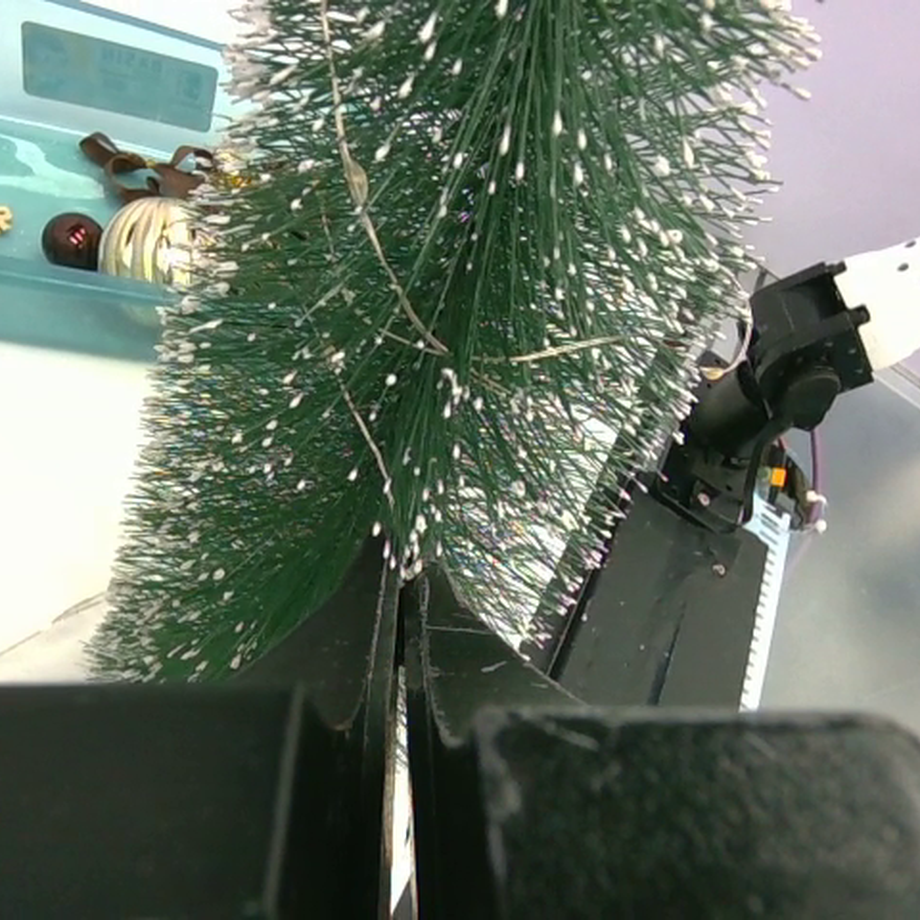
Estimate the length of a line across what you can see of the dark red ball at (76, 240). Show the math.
Actual size ≈ 3.3 cm
Edges: (42, 235), (99, 244)
Size in the image = √((99 - 42)² + (244 - 235)²) = 58 px
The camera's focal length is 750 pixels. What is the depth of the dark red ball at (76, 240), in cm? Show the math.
Distance = focal length × actual size / size in the image = 750 × 3.3 / 58 = 42.7 cm
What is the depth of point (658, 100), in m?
0.122
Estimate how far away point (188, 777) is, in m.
0.031
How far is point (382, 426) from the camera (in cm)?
14.6
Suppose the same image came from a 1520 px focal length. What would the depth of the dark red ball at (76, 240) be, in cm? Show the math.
Distance = focal length × actual size / size in the image = 1520 × 3.3 / 58 = 86.5 cm
